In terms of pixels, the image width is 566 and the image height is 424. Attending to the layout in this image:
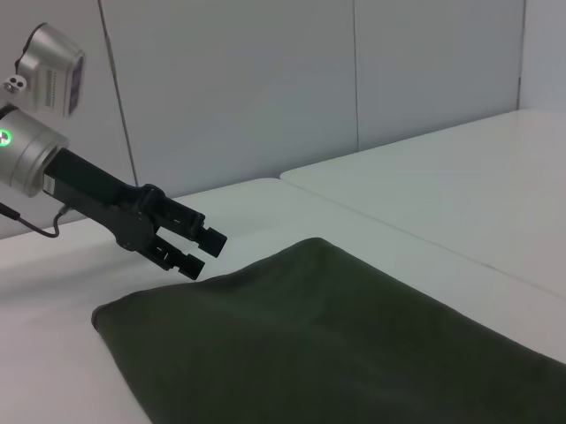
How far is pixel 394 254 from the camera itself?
0.53 metres

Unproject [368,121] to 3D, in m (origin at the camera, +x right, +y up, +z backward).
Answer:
(0.138, 0.160, -0.929)

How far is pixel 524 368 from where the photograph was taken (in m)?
0.35

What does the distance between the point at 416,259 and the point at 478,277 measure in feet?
0.21

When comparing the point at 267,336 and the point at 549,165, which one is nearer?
the point at 267,336

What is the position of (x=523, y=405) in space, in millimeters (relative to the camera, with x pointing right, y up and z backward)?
(140, -114, -321)

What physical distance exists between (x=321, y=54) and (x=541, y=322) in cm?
57.1

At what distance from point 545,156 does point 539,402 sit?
55.5 centimetres

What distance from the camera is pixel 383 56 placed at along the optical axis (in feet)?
2.97

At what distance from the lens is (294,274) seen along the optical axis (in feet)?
1.63

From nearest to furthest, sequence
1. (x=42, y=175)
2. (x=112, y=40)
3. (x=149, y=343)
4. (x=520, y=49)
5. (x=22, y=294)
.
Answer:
1. (x=149, y=343)
2. (x=42, y=175)
3. (x=22, y=294)
4. (x=112, y=40)
5. (x=520, y=49)

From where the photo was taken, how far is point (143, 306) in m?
0.48

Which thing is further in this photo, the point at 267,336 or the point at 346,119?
the point at 346,119

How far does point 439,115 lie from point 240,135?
0.41 meters

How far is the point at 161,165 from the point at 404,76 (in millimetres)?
454

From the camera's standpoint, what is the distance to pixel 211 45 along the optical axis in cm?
75.2

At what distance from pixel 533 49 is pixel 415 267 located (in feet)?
2.38

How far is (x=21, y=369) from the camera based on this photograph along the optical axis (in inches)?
16.18

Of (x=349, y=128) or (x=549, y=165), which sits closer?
(x=549, y=165)

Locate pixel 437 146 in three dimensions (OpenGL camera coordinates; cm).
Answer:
(25.1, 11.4, -90.5)

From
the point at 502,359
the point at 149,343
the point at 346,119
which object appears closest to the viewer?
the point at 502,359

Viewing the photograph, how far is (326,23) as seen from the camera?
833 millimetres

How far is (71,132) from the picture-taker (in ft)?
2.28
